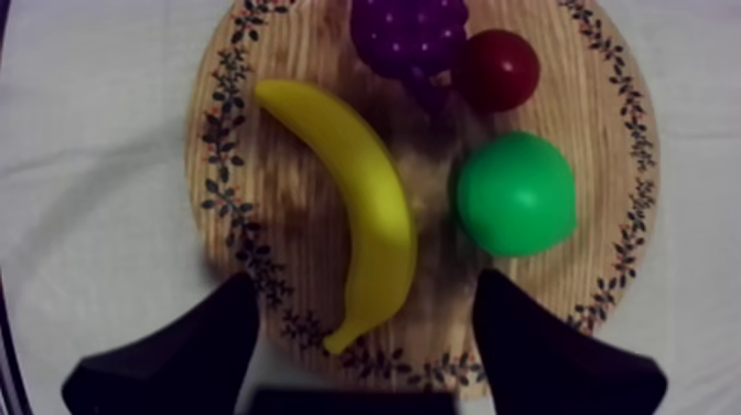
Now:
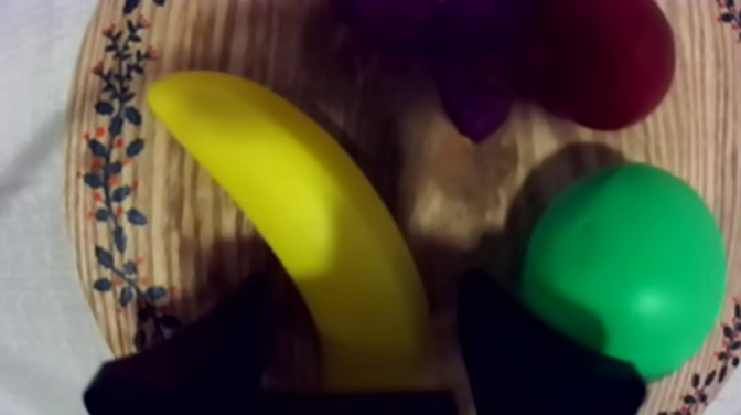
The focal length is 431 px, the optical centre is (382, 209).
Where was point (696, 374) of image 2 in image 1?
[600, 278]
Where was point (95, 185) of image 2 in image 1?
[209, 142]
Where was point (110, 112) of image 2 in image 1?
[223, 99]
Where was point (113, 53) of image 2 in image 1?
[224, 65]
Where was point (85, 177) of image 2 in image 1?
[203, 136]
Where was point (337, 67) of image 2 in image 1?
[357, 82]
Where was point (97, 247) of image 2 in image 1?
[207, 179]
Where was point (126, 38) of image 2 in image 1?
[233, 57]
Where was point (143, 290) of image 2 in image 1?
[237, 206]
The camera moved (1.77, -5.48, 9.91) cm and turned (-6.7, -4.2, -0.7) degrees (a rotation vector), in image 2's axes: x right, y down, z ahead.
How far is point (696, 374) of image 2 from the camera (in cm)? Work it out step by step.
Match in image 1: (600, 278)
Lens distortion: too large to triangulate
Depth ≈ 14.2 cm
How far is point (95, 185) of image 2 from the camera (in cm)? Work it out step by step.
Match in image 1: (209, 142)
Lens distortion: too large to triangulate
Depth ≈ 11.7 cm
